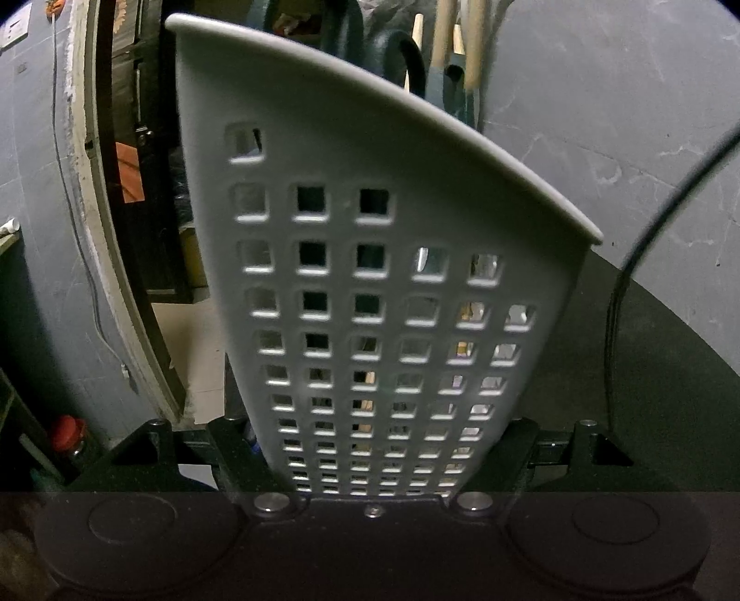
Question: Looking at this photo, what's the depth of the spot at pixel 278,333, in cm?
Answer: 6.9 cm

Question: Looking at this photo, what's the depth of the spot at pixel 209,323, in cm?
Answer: 143.3 cm

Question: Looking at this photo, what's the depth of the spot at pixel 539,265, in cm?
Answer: 5.6 cm

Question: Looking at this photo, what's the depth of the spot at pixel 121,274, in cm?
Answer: 69.2 cm

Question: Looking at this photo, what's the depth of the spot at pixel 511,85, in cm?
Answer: 51.7 cm

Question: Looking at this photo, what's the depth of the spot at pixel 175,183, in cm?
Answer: 132.9 cm

